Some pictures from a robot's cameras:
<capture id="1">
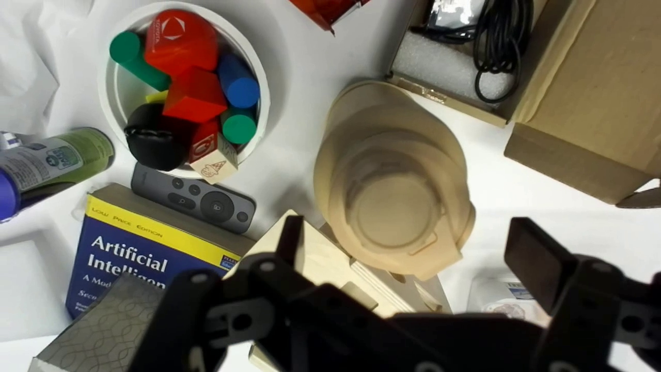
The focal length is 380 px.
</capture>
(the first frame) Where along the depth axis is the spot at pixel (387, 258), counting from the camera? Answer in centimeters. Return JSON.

{"answer_cm": 17.9}

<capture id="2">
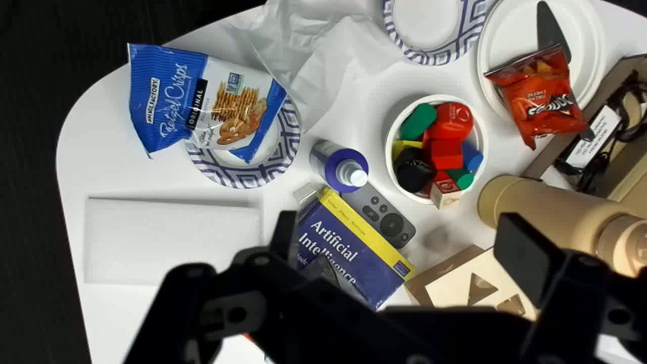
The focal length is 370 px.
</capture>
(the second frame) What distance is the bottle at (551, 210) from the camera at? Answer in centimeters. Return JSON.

{"answer_cm": 47.2}

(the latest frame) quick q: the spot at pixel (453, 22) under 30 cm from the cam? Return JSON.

{"answer": false}

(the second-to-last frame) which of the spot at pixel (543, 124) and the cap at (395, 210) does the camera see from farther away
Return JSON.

{"answer": "spot at pixel (543, 124)"}

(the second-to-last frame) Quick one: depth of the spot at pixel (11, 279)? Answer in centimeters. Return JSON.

{"answer_cm": 43.5}

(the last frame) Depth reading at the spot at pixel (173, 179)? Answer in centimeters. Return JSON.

{"answer_cm": 51.9}

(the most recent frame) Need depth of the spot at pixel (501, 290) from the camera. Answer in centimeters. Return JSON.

{"answer_cm": 49.4}

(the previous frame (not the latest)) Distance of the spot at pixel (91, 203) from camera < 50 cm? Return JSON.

{"answer": true}

